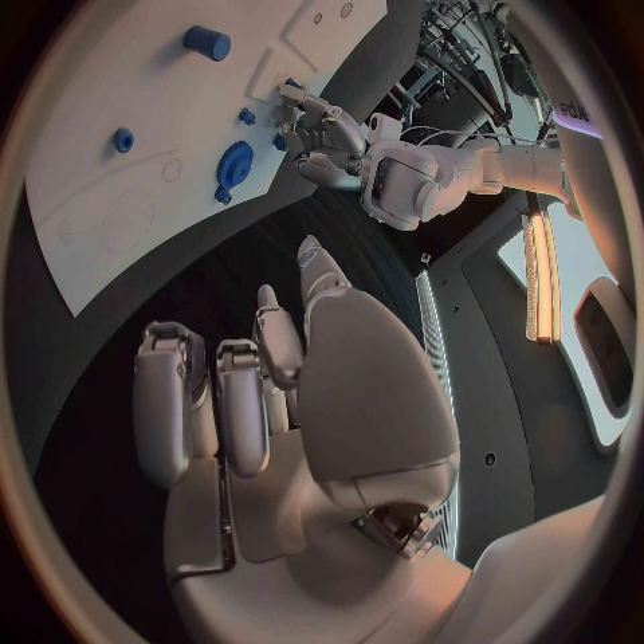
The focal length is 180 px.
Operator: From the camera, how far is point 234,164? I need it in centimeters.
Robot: 19.7 centimeters.
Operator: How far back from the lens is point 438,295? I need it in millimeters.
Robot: 2160 millimeters.
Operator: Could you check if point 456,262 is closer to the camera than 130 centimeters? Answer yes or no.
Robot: No.
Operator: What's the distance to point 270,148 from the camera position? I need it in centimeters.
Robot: 25.7 centimeters.
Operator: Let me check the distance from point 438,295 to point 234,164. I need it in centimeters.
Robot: 265.5 centimeters.
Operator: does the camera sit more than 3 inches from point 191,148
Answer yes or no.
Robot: Yes.
